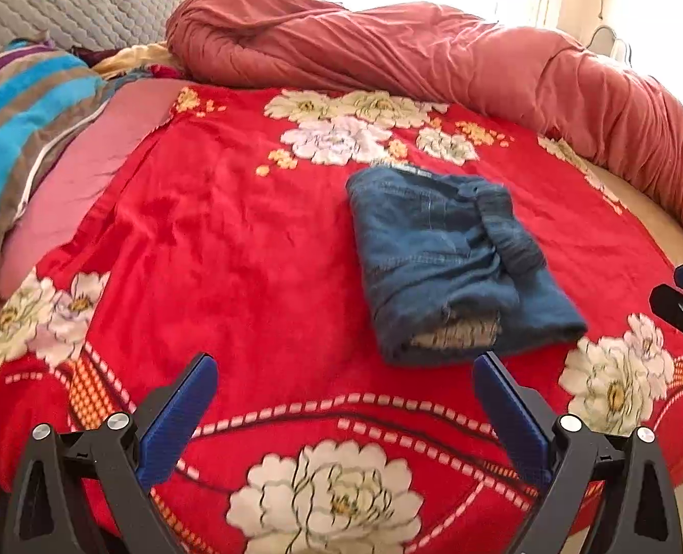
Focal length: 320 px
**Question:** Distance of the spot at pixel (509, 25) from the lens (centimetres)?
**Answer:** About 52cm.

**Question:** Which is farther away in this picture, the spot at pixel (587, 144) or the spot at pixel (268, 453)?
**Answer:** The spot at pixel (587, 144).

**Question:** In terms of distance to the camera, which is greater: the spot at pixel (175, 511) or the spot at pixel (383, 308)?
**Answer:** The spot at pixel (383, 308).

**Question:** Please tell me the depth of the spot at pixel (334, 517) as seen from the camera. Give it in centimetres.
**Answer:** About 13cm.

